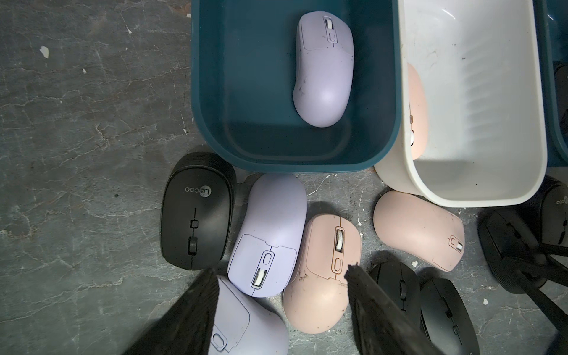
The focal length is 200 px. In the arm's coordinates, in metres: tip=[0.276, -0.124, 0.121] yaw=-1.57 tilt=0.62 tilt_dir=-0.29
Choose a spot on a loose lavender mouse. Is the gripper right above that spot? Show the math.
Loose lavender mouse: pixel (269, 234)
Going straight down, the gripper lands at: (266, 244)
Error right in the picture: about 0.003 m
Error up in the picture: about 0.007 m
Picture right, in the arm's axes = (cos(yaw), sin(yaw)) = (cos(-1.57), sin(-1.57)) = (0.001, -1.000)
Picture up, in the arm's axes = (-sin(yaw), cos(yaw)) = (1.000, 0.001)
Move = error right * picture right + error up * picture up = 0.003 * (0.001, -1.000) + 0.007 * (1.000, 0.001) = (0.007, -0.003) m
New position = tip + move = (0.276, -0.124) + (0.007, -0.003) = (0.283, -0.127) m
Distance to move = sqrt(0.007^2 + (-0.003)^2) = 0.008 m
Lined up (within 0.02 m)? 0.008 < 0.02, so yes
